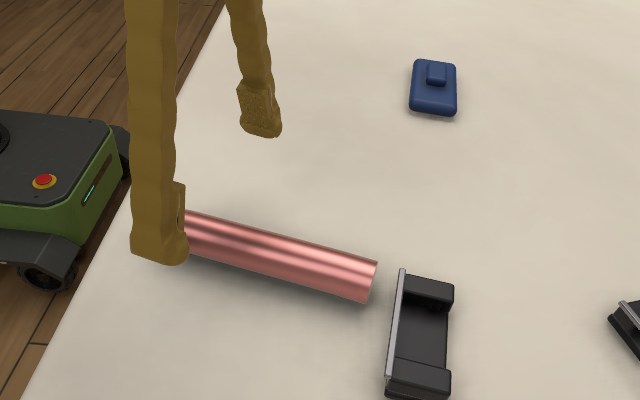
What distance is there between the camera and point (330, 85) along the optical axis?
0.46m

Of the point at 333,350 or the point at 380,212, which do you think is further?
the point at 380,212

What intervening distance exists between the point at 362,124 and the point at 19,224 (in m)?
0.95

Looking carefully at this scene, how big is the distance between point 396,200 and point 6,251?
0.99 meters

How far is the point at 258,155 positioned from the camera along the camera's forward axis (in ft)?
1.23

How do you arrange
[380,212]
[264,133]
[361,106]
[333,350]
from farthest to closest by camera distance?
[361,106] → [380,212] → [264,133] → [333,350]

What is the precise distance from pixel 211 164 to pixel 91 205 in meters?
0.91

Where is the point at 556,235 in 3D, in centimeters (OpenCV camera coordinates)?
(16.5, 2.5, 33.4)

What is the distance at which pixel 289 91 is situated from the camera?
446 mm

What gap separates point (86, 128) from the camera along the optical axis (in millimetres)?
1202

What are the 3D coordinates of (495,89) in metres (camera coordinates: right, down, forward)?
(0.175, -0.110, 0.477)

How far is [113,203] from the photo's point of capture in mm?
1346

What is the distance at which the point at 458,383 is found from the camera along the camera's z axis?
0.25 meters

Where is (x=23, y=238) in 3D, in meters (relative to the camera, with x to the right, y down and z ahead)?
(-0.648, 0.084, 1.045)

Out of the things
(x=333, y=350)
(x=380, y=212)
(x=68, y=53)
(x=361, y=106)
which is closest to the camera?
(x=333, y=350)

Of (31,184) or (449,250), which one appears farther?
(31,184)

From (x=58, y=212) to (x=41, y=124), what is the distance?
0.991ft

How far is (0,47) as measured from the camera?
75.87 inches

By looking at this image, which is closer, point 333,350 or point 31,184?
point 333,350

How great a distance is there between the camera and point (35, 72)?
1.81m

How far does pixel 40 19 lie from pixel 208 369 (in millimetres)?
2402

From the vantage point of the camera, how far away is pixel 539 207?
0.35 metres

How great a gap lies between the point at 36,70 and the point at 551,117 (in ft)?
6.35
